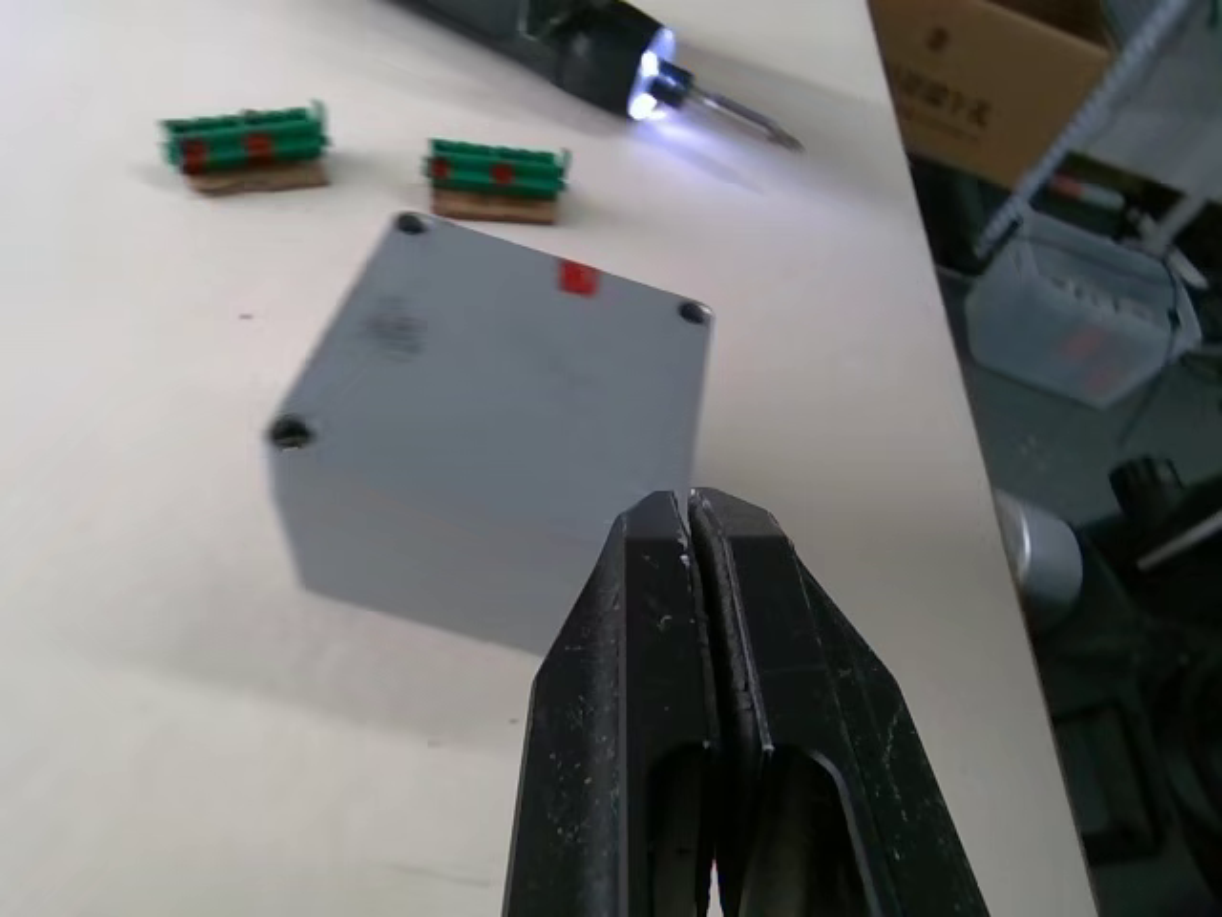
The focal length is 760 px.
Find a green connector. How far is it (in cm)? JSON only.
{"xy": [455, 167], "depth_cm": 25.3}
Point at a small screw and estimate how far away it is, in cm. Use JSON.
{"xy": [291, 434], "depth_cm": 13.7}
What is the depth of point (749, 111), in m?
0.338
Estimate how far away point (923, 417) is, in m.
0.267
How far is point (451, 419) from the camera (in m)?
0.146
